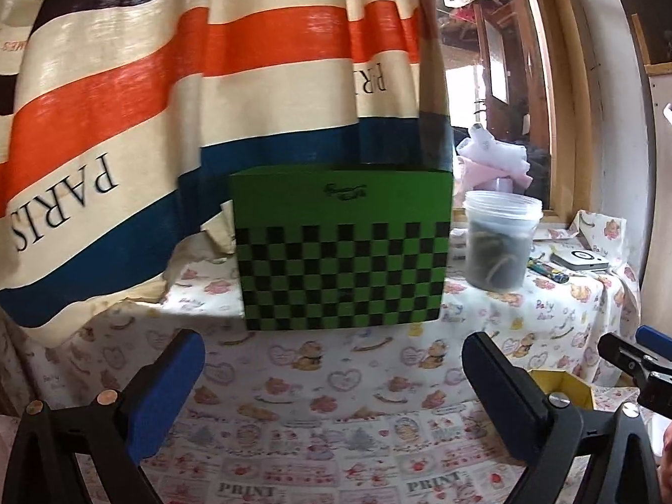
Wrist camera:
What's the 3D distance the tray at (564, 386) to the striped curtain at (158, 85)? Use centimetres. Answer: 57.4 centimetres.
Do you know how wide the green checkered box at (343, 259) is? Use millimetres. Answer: 172 millimetres.
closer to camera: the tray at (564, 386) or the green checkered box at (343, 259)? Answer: The green checkered box.
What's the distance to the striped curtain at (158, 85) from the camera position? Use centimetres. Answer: 22.9 centimetres.
